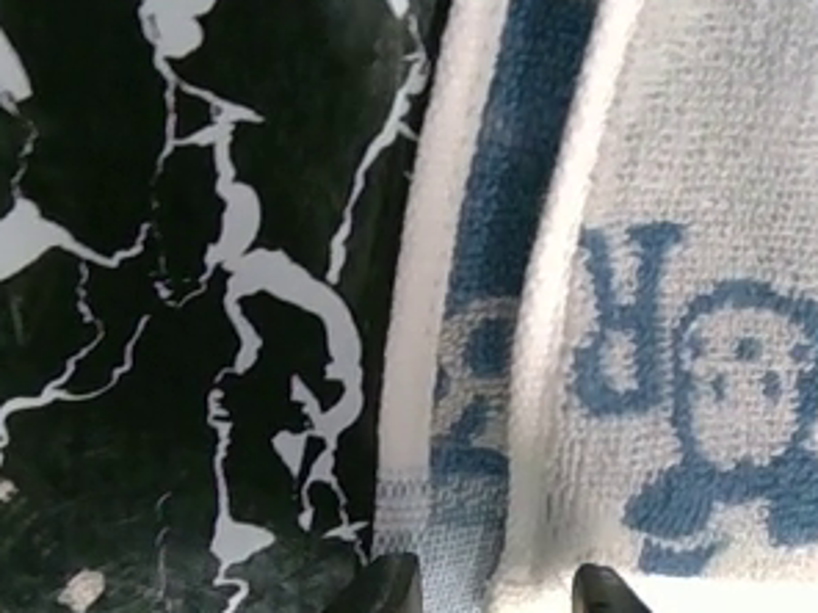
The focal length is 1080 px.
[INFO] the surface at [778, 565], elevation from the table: 21 millimeters
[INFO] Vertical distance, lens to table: 120 millimeters
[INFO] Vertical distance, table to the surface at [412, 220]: 0 millimeters
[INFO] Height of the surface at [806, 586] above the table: 21 millimeters
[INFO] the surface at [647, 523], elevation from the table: 15 millimeters
